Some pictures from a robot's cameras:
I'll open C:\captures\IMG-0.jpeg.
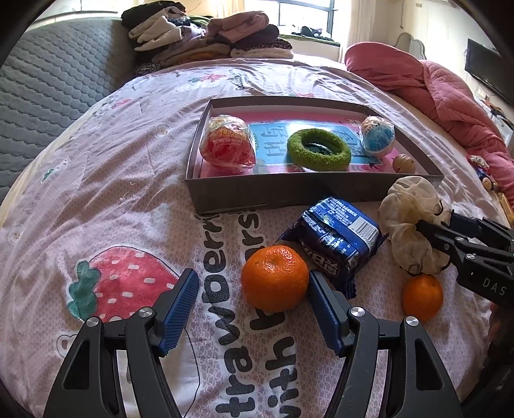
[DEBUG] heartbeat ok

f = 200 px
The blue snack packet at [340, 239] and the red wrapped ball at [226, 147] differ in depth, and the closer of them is the blue snack packet.
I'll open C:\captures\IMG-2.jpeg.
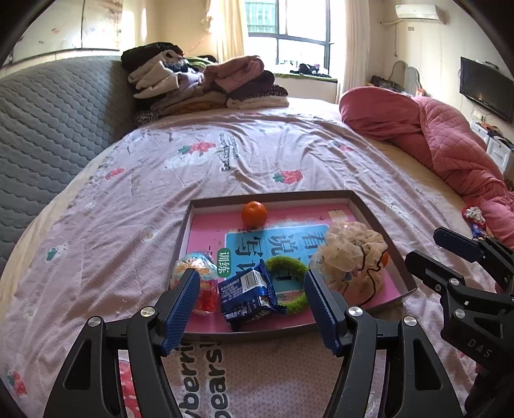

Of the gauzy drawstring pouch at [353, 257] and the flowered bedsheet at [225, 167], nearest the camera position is the gauzy drawstring pouch.
